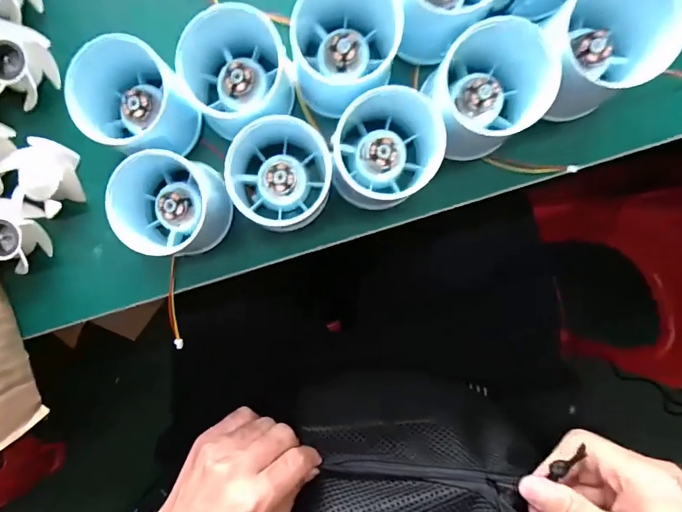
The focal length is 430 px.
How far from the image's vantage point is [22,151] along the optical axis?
233 millimetres

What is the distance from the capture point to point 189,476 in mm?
292

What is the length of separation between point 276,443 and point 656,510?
0.231 metres

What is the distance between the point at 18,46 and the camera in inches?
9.01

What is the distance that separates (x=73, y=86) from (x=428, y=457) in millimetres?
345

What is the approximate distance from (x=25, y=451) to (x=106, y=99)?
43.32 inches

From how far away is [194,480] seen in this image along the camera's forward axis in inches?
11.23

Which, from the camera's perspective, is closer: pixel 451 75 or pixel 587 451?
pixel 451 75

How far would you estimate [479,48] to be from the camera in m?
0.245

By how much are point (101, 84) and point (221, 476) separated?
0.816 feet

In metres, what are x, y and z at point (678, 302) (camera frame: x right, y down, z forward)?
(0.461, 0.067, 0.660)

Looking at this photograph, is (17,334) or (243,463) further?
(243,463)

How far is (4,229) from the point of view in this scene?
0.772 ft

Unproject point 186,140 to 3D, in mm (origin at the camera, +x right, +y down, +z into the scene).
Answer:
(-91, -66, 242)

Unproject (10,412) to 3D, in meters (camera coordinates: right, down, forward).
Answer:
(-0.193, 0.091, 0.223)

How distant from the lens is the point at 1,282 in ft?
0.805

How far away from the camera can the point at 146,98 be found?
8.67 inches

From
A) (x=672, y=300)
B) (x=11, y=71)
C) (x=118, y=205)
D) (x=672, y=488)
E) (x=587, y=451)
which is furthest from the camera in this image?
(x=672, y=300)

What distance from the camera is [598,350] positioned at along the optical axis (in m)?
0.725

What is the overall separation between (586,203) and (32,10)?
2.408 feet

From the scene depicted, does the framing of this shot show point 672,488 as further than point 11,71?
Yes

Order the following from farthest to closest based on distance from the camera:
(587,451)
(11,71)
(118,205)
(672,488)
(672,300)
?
(672,300) → (587,451) → (672,488) → (11,71) → (118,205)

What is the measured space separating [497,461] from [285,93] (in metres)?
0.305
